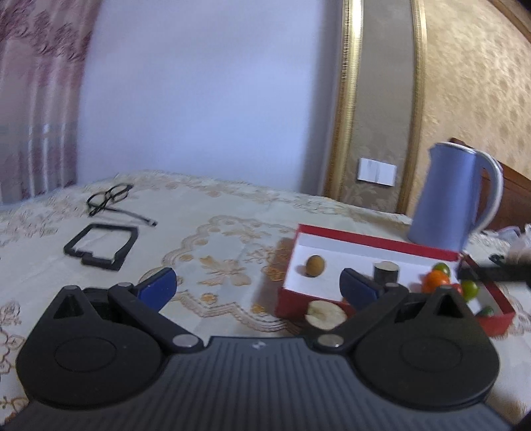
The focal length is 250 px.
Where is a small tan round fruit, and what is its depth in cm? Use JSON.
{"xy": [316, 262], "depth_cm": 29.0}
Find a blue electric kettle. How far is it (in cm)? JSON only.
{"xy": [447, 207], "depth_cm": 38.5}
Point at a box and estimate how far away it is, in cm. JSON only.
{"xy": [341, 250], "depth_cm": 36.5}
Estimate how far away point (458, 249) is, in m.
0.385
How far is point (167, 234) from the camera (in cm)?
35.6
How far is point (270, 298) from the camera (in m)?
0.243
